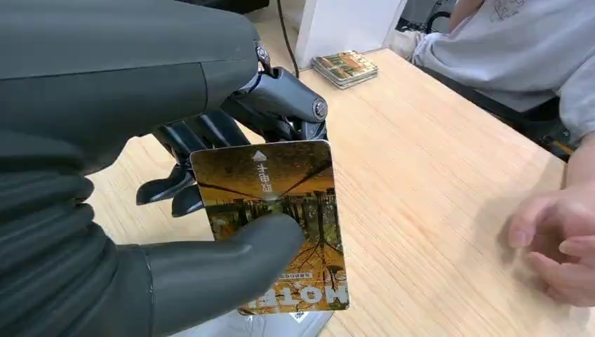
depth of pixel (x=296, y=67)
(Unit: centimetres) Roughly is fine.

About 39cm.

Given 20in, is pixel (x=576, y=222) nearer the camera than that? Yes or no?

yes

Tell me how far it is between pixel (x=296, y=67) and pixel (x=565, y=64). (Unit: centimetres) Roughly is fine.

My estimate is 46cm.

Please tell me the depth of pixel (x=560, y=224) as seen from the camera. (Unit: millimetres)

About 273mm from the camera.

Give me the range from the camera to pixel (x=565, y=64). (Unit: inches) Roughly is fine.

Estimated at 20in.

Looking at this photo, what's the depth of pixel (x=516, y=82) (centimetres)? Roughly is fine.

56cm, roughly.

